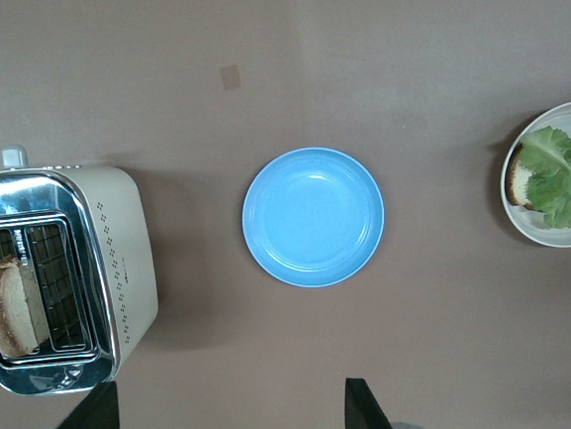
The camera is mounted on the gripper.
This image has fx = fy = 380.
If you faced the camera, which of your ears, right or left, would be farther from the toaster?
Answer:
Left.
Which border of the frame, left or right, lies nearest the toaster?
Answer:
Left.
